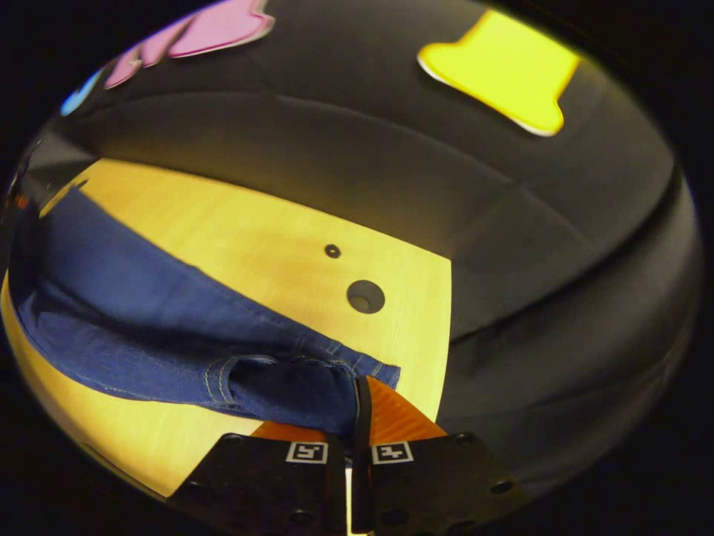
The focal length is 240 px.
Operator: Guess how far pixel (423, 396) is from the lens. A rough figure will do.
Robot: approximately 0.31 m
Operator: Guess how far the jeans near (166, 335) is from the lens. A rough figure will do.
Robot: approximately 0.23 m
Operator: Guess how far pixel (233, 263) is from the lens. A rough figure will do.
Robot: approximately 0.34 m
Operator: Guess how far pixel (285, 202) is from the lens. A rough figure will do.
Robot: approximately 0.45 m
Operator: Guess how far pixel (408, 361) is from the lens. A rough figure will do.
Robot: approximately 0.34 m
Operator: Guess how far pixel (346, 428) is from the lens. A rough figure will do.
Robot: approximately 0.08 m
